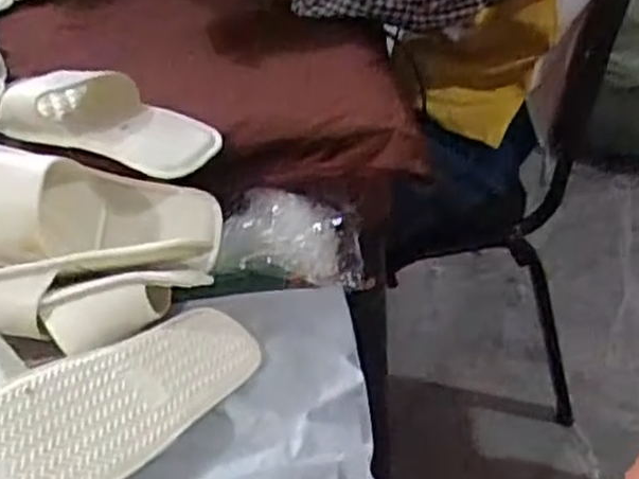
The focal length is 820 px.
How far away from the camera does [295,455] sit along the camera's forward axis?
570 mm

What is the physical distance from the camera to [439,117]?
1.189m

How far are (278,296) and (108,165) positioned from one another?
20.1 centimetres

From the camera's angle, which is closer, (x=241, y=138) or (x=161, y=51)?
(x=241, y=138)

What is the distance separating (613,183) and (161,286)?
1501 mm

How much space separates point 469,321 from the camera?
5.849 feet

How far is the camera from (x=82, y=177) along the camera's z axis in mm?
748

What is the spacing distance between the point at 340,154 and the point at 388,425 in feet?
2.684

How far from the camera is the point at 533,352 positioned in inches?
61.46

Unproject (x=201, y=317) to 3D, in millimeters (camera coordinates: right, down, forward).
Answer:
(-98, 65, 678)

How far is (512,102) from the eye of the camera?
1.182m

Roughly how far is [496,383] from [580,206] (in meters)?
0.570

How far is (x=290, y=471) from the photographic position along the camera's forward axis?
1.836ft

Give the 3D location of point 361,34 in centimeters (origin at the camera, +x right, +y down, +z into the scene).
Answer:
(5.2, -25.2, 102.0)

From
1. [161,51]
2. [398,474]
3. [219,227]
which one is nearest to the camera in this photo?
[219,227]

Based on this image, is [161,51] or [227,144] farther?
[161,51]

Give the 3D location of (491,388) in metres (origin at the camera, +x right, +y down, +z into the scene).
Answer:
(0.320, 0.279, 1.542)

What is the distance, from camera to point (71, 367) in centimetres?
57.7

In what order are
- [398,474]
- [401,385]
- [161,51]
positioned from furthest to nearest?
[401,385] > [398,474] > [161,51]

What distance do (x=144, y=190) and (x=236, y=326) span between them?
0.171 metres

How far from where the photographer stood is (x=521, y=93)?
1174 mm

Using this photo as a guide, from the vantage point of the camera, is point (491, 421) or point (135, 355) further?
point (491, 421)

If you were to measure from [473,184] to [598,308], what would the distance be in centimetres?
73.3
